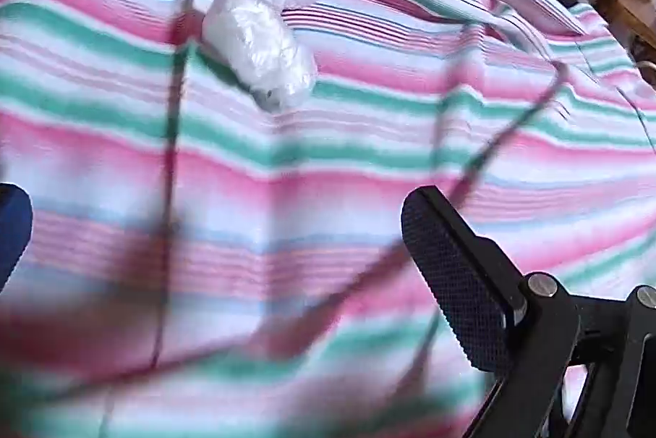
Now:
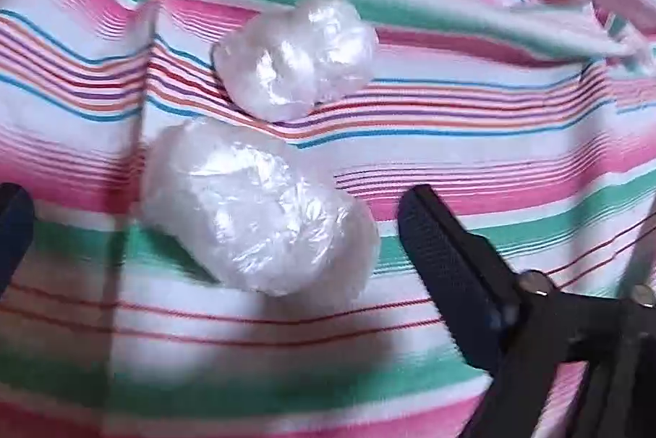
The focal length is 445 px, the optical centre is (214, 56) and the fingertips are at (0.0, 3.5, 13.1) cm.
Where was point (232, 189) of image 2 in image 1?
[254, 20]
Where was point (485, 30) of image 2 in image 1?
out of view
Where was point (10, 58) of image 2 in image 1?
out of view
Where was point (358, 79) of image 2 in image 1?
out of view
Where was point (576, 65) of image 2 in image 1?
[460, 24]
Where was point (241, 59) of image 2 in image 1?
out of view
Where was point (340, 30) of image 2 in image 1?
out of view
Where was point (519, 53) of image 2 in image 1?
[418, 8]
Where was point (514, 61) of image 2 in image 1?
[415, 14]
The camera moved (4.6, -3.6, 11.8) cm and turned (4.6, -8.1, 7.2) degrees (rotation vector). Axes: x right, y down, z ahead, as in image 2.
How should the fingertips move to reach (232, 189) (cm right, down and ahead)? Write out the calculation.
Match in image 1: (254, 20)
Lens distortion: small
With the camera's turn undone = (254, 20) rotated by (-4.6, 8.1, -7.2) degrees = (316, 47)
Disparity in y = 47 - 189 = -142 px
Pixels from centre = 47 - 56 = -9 px
Depth = (focal length * move down - pixels from centre * move ahead) / disparity = (445 * (-3.6) - (-9) * 11.8) / (-142) = (-1602 - (-106.2)) / (-142) = -1495.8 / (-142) = 10.5 cm
Right of the camera = (x - centre x) * depth / focal length = (232 - 214) * 10.5 / 445 = 0.4 cm
Down from the camera = (y - centre y) * depth / focal length = (189 - 56) * 10.5 / 445 = 3.1 cm
Offset = (right, down, depth) - fingertips = (0.4, 3.1, 10.5) - (0.0, 3.5, 13.1) = (0.4, -0.4, -2.6) cm
Is that point where the fingertips would close? yes
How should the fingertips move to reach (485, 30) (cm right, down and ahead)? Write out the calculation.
Match in image 1: out of view, so can't triangulate
Estimated depth ≈ 19.5 cm
Right of the camera ≈ 13.7 cm
Down from the camera ≈ -1.3 cm
Offset = (right, down, depth) - fingertips = (13.7, -1.3, 19.5) - (0.0, 3.5, 13.1) = (13.7, -4.8, 6.4) cm
Is that point where the fingertips would close? no
